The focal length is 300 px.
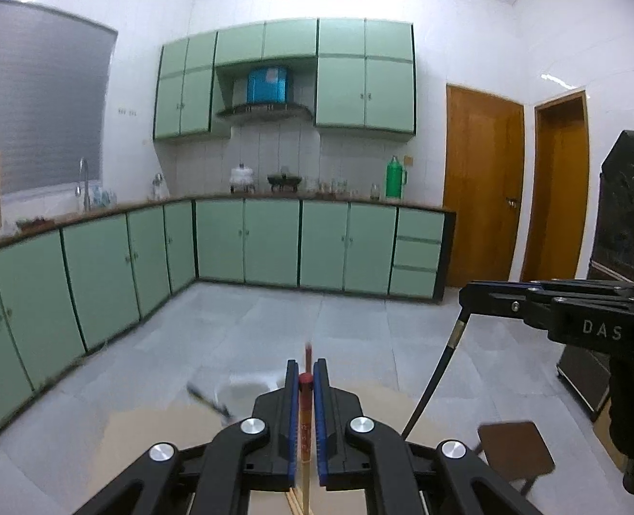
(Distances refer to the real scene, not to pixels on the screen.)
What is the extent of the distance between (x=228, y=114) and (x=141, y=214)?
1138 millimetres

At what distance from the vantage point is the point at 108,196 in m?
1.833

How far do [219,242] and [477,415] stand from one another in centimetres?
222.2

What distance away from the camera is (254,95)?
7.451ft

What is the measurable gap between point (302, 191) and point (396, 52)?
4.767 ft

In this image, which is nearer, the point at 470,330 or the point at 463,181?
the point at 470,330

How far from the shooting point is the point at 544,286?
0.492 ft

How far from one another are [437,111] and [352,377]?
2400mm

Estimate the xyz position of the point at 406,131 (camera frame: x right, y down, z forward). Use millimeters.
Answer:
(692, -986, 2066)

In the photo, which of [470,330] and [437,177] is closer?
[470,330]

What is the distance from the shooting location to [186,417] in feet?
1.334

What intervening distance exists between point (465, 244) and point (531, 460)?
7.725 ft

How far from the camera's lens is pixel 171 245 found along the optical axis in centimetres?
205.9

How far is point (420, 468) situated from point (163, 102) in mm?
3043

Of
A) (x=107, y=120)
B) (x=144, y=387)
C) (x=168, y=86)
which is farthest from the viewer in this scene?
(x=168, y=86)

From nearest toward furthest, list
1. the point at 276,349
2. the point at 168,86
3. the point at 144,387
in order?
the point at 144,387, the point at 276,349, the point at 168,86

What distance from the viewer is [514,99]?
2.163 meters

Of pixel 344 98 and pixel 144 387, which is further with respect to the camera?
pixel 344 98

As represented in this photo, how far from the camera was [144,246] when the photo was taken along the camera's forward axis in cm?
171.8

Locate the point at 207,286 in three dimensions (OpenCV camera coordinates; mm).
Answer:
(-946, 238, 2436)

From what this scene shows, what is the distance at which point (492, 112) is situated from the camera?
7.392 ft

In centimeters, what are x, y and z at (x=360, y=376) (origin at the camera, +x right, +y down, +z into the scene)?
(21.8, 57.5, 134.7)

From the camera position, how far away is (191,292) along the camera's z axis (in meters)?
2.281
